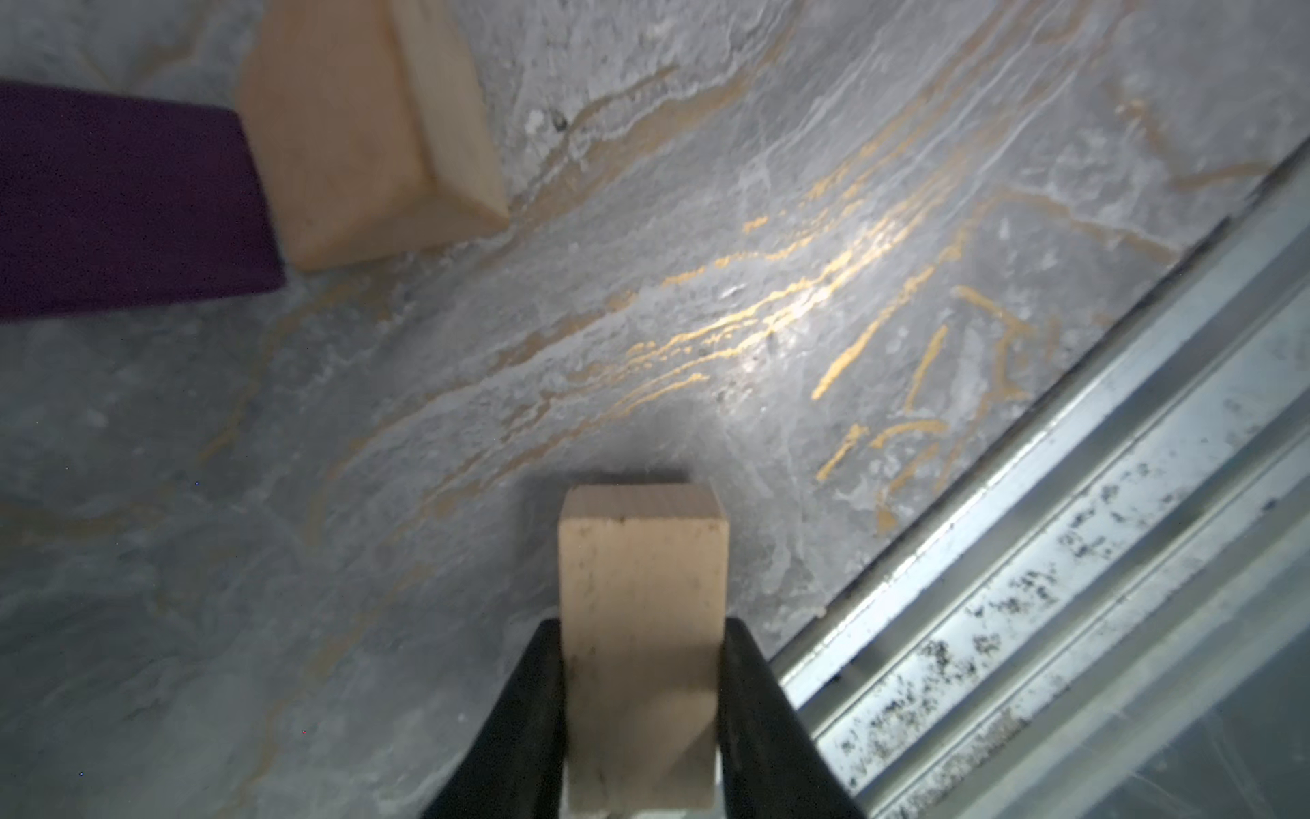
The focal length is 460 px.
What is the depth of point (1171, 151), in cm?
9.0
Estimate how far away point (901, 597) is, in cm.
10.5
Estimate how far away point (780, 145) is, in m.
0.085
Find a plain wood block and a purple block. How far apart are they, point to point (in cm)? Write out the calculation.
Plain wood block: pixel (643, 538), depth ≈ 7.7 cm
Purple block: pixel (134, 211), depth ≈ 6.9 cm
Difference in the image plane ≈ 9.2 cm
Depth difference = 7.7 - 6.9 = 0.8 cm
Straight-line distance = √(difference in the image plane² + depth difference²) = √(9.2² + 0.8²) = 9.2 cm
